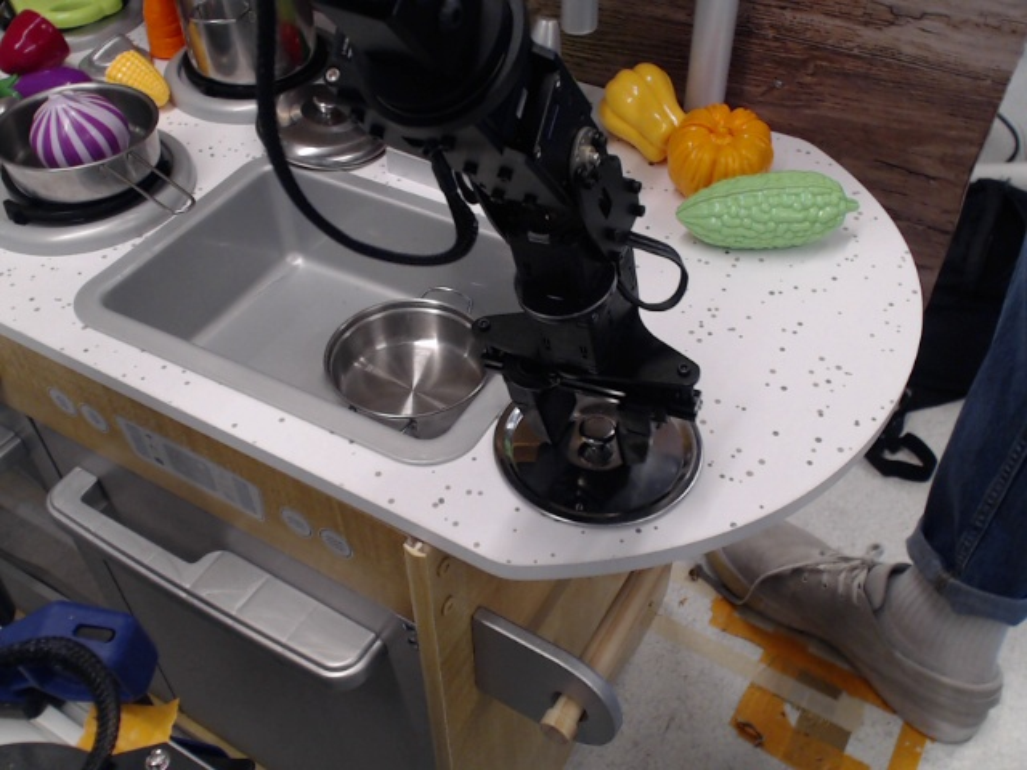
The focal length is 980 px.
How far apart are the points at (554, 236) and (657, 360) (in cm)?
8.4
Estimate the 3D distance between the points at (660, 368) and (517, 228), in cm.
9.1
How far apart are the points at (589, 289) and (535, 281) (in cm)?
2.1
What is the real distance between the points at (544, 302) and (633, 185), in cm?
5.4
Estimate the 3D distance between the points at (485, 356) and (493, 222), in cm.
9.9
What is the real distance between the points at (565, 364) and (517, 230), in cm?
7.8
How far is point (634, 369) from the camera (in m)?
0.401
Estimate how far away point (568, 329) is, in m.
0.386
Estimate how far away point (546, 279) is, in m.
0.366
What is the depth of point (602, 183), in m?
0.331
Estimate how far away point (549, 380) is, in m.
0.438
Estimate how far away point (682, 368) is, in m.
0.397
